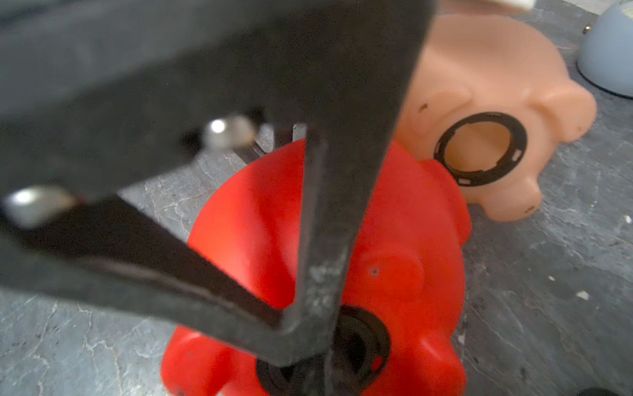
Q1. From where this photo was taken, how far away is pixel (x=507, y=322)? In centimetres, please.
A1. 15.9 cm from the camera.

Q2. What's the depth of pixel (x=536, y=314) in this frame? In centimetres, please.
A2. I'd say 15.9 cm.

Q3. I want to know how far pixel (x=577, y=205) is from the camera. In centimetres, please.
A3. Close to 19.0 cm.

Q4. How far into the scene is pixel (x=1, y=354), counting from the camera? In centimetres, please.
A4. Close to 17.6 cm.

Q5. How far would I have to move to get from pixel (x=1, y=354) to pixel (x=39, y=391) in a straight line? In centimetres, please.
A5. That's roughly 3.8 cm.

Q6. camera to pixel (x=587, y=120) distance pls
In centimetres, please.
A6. 12.2 cm.

